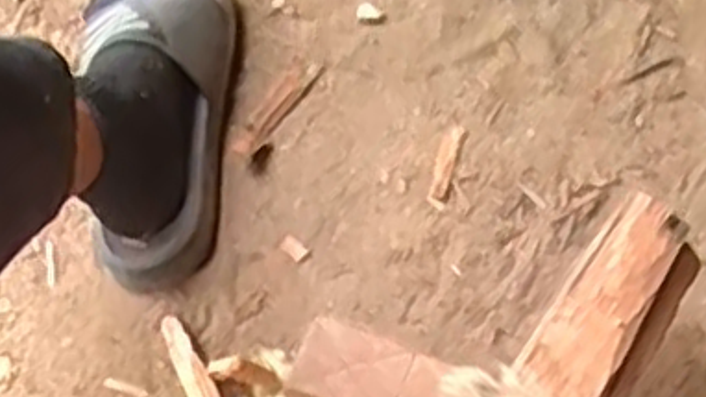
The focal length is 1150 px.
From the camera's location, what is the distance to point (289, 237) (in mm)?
778

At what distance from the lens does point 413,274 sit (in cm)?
75.7

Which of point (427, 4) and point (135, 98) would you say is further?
point (427, 4)

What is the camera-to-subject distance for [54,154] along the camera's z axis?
0.565 metres

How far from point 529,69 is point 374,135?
0.421 ft

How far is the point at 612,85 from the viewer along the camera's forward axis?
2.769ft

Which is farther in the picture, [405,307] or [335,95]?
[335,95]

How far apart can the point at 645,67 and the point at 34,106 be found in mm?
490

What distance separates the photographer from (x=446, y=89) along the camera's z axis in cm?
84.0

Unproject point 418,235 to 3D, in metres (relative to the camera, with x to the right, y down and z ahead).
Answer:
(0.044, 0.025, 0.772)

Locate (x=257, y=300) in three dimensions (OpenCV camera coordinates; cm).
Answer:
(-6.3, 6.7, 75.9)

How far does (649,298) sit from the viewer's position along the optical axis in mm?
612

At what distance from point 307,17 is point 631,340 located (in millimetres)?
392

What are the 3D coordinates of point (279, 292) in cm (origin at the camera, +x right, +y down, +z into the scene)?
(-4.8, 6.3, 76.0)

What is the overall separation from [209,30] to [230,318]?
0.202 meters

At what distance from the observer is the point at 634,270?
0.614m

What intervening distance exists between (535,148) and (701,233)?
12.6cm

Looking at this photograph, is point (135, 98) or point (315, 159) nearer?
point (135, 98)

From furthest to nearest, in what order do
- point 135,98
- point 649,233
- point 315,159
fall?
point 315,159, point 135,98, point 649,233

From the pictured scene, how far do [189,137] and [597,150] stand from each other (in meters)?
0.286

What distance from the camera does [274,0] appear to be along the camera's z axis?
88.6 cm

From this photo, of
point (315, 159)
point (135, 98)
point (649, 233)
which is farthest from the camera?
point (315, 159)

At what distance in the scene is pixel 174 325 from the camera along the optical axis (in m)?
0.751
